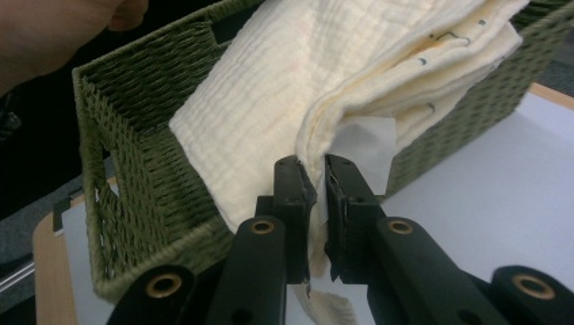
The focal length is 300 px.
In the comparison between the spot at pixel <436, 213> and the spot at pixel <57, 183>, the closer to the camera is the spot at pixel <436, 213>.
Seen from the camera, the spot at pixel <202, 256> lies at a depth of 7 in.
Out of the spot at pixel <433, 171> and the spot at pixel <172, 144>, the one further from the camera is the spot at pixel <172, 144>.
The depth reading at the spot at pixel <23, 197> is 42 in.
